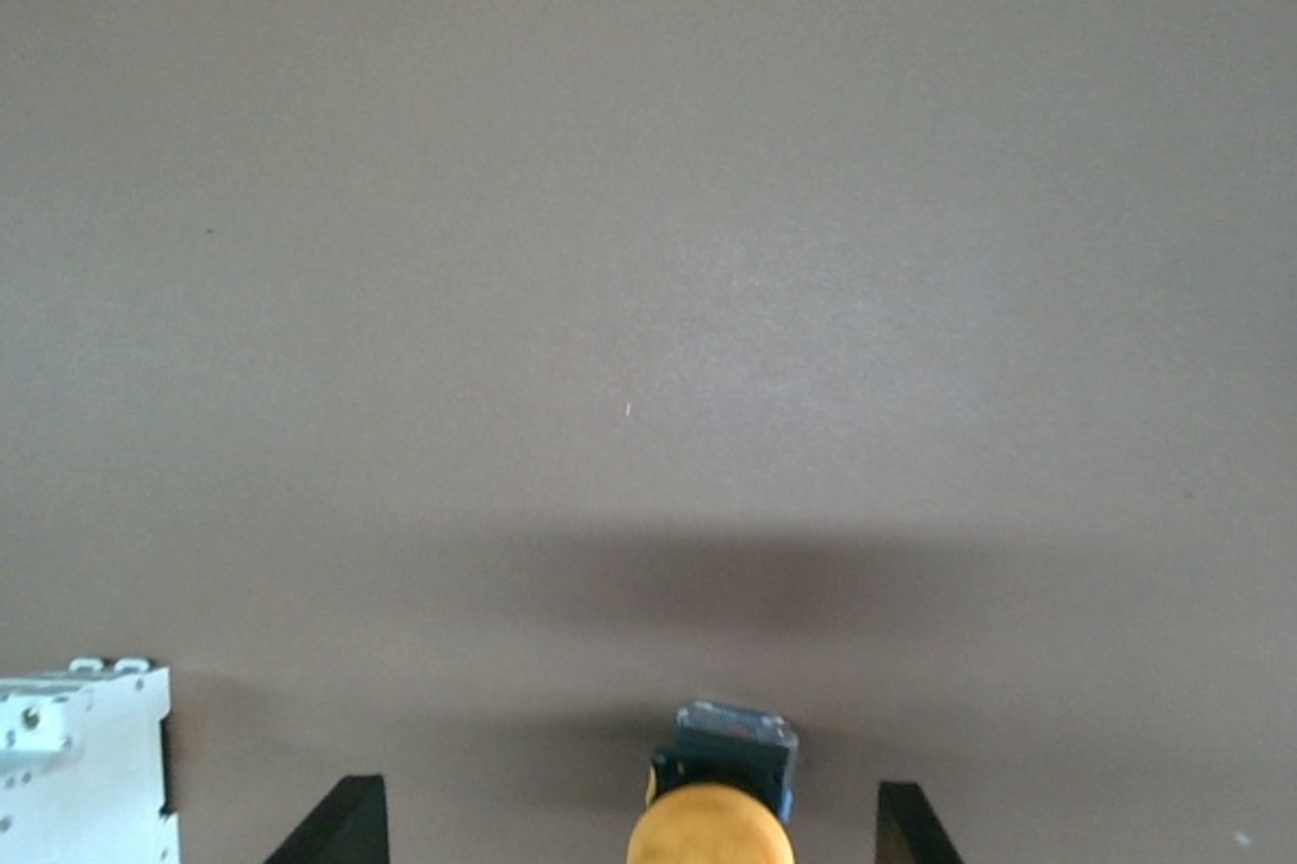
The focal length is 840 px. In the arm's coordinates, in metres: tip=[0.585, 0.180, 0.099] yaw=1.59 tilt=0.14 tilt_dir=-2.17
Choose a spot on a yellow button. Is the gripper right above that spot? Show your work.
Yellow button: at (712, 860)
Going straight down, the gripper lands at: (696, 675)
Gap right in the picture ≈ 0.011 m
Gap up in the picture ≈ -0.025 m
Picture right, in the arm's axes = (cos(yaw), sin(yaw)) = (cos(1.59), sin(1.59)) = (-0.019, 1.000)
Picture up, in the arm's axes = (-sin(yaw), cos(yaw)) = (-1.000, -0.019)
Move = gap right × picture right + gap up × picture up = 0.011 × (-0.019, 1.000) + (-0.025) × (-1.000, -0.019) = (0.025, 0.011) m
Goal = tip + move = (0.585, 0.180) + (0.025, 0.011) = (0.610, 0.191) m
Length of the move = √(0.025² + 0.011²) = 0.027 m
Lined up (within 0.02 m)? 0.027 ≥ 0.02, so no
